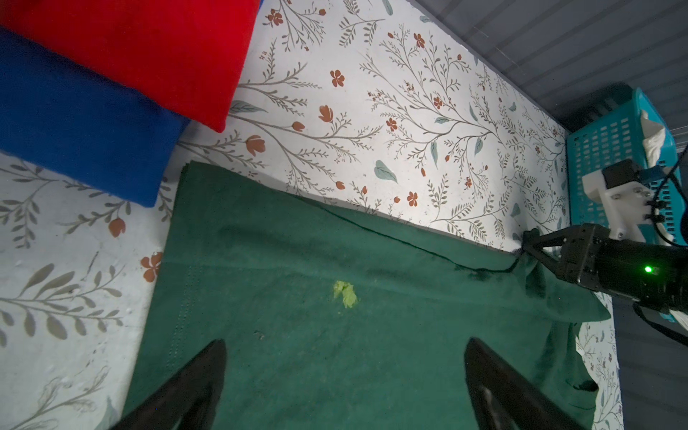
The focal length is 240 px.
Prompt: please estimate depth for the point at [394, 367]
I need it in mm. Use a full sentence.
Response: From the viewpoint of this photo, the point at [394, 367] is 232 mm away.

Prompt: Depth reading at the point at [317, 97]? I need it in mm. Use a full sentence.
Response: Along the camera's viewing axis, the point at [317, 97] is 227 mm out.

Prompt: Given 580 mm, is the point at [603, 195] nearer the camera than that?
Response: yes

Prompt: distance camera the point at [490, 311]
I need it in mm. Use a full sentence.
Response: As far as I can tell, the point at [490, 311] is 315 mm from the camera.

